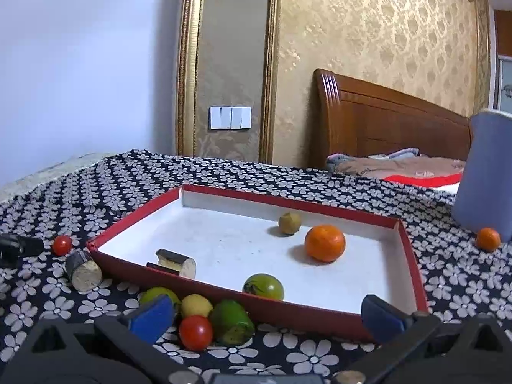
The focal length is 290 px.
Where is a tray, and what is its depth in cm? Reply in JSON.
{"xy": [228, 230], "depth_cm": 36.6}
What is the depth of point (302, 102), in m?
1.245
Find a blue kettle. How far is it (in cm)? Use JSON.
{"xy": [491, 194], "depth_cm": 39.5}
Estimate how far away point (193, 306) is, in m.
0.212
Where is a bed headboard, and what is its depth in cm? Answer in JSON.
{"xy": [364, 118], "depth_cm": 132.9}
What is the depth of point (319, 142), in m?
1.286
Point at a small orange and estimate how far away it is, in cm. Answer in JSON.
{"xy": [325, 242], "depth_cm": 29.7}
